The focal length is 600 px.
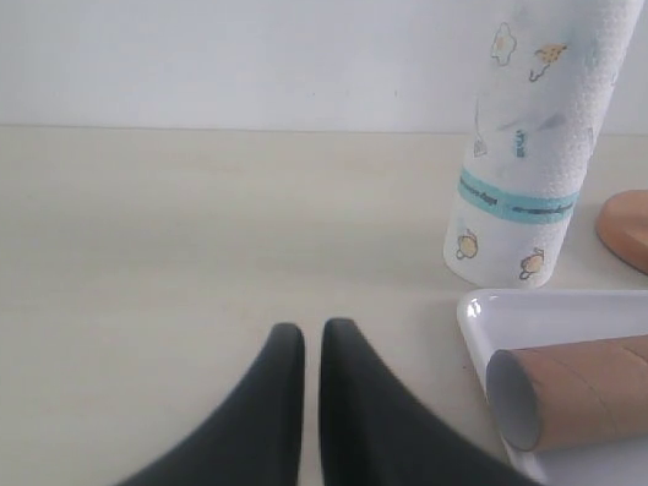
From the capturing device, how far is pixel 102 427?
1.040ft

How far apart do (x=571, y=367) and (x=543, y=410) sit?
0.03 meters

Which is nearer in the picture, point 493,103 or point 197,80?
point 493,103

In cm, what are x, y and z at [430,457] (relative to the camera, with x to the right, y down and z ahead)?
(1.2, 2.5, 7.1)

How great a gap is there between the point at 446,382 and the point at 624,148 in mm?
442

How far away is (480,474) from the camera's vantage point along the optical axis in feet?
0.22

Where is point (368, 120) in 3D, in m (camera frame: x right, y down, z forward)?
(0.049, -0.137, 0.672)

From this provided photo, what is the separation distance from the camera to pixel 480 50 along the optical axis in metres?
0.63

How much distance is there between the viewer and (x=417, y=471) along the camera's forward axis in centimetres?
6.6

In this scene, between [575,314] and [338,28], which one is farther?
[338,28]

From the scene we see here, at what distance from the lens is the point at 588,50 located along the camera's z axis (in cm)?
34.7

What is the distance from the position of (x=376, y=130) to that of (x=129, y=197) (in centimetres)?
29.0

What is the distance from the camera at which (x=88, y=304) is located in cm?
39.9

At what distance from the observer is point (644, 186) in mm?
592

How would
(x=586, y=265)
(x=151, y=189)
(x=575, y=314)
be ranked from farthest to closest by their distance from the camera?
(x=151, y=189)
(x=586, y=265)
(x=575, y=314)

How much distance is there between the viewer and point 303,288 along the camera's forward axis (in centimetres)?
42.6

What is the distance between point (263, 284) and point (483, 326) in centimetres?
15.2

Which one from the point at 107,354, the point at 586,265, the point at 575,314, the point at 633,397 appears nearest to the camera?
the point at 633,397

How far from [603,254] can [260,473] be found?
18.87 inches

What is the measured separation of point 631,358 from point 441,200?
26.9 cm

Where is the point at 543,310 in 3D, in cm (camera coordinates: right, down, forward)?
(14.9, 4.6, 41.5)

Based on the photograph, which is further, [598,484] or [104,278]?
[104,278]

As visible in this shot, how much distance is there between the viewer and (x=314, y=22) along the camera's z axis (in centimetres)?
60.7
